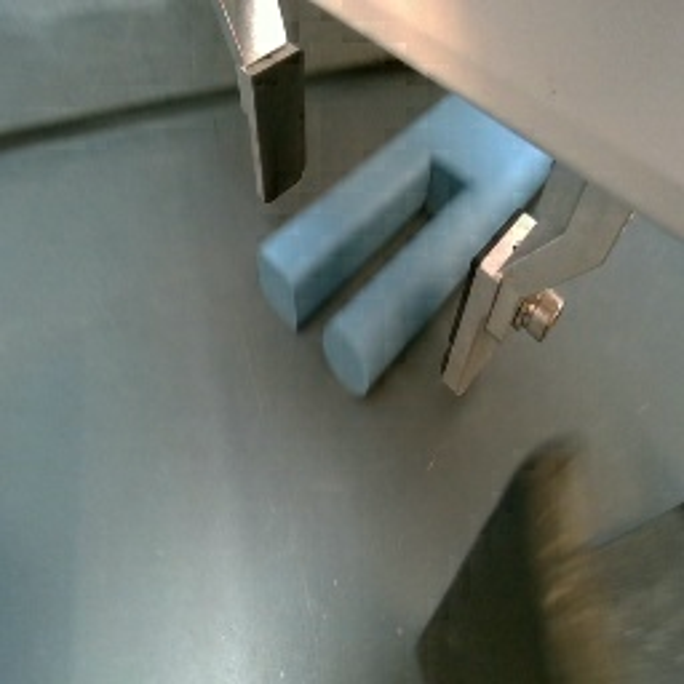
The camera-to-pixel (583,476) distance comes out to one hundred twenty-three millimetres.
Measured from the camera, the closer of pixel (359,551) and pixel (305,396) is pixel (359,551).
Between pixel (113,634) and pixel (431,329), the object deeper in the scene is pixel (431,329).
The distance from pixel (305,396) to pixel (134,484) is fifty-five millimetres.
